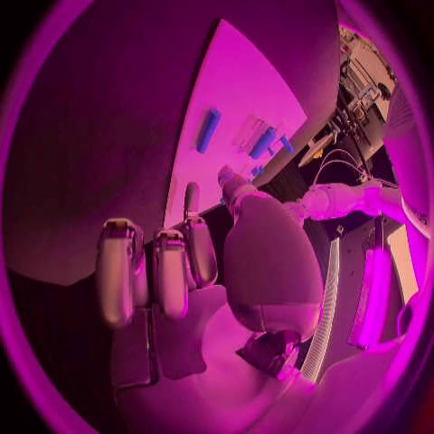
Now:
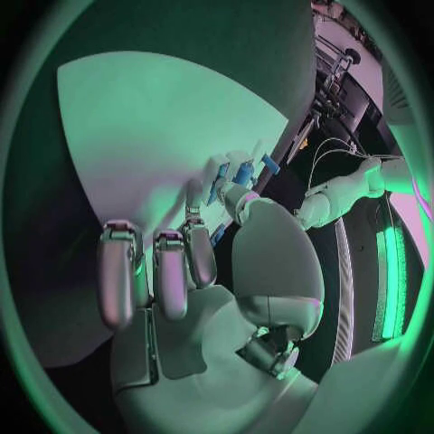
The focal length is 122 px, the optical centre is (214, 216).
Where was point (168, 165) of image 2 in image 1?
[232, 98]
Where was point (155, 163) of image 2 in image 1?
[228, 92]
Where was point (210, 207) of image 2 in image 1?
[236, 154]
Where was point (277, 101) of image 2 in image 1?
[300, 96]
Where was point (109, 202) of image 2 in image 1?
[198, 97]
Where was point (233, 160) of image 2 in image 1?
[264, 120]
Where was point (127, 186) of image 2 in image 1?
[211, 95]
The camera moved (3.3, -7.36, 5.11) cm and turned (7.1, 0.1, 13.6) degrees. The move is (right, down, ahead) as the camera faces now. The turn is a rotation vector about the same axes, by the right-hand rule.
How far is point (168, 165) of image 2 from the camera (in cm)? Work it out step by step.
Same point in image 1: (232, 98)
Lens distortion: too large to triangulate
Depth by eye ≈ 9.1 cm
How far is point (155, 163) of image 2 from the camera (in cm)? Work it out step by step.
Same point in image 1: (228, 92)
Lens distortion: too large to triangulate
Depth by eye ≈ 8.0 cm
